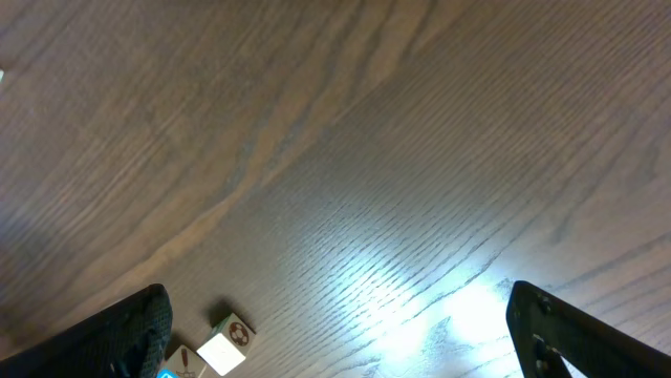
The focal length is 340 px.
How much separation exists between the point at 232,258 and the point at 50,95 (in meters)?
0.197

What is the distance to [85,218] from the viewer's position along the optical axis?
11.62 inches

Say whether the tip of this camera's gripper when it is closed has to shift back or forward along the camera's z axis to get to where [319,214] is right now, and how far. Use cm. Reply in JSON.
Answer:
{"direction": "forward", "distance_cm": 17.8}

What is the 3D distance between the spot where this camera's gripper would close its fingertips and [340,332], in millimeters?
220

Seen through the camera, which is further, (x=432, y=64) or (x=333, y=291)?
(x=333, y=291)

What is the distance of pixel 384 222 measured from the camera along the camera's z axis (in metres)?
0.269

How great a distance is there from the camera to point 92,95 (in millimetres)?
269

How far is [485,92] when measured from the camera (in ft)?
0.787

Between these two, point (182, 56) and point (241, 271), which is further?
point (241, 271)

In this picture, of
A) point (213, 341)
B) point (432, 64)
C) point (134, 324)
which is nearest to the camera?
point (134, 324)

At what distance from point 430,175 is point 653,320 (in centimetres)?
21.2

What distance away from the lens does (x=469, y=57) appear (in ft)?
0.774

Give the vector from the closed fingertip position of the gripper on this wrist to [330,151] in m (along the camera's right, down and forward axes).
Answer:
(-0.001, -0.062, 0.166)

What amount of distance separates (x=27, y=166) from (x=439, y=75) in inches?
13.64

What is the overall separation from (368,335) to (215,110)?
22.5 centimetres

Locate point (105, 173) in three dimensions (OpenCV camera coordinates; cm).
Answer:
(-19.1, -1.2, 28.3)

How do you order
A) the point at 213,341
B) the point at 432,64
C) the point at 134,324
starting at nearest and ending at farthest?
1. the point at 134,324
2. the point at 432,64
3. the point at 213,341

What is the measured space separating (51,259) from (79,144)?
116 mm

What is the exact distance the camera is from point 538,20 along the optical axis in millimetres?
226

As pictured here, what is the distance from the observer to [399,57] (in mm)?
240

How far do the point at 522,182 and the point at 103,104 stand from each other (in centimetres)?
33.1

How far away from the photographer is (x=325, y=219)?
273 mm

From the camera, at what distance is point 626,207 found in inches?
9.76

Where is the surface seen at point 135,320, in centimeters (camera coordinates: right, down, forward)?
(-4.6, 3.1, 8.0)

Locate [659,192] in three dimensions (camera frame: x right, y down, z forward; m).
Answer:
(0.237, 0.004, 0.244)

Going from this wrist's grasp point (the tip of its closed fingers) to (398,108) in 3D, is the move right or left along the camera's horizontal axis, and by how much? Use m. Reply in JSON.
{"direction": "right", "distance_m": 0.049}
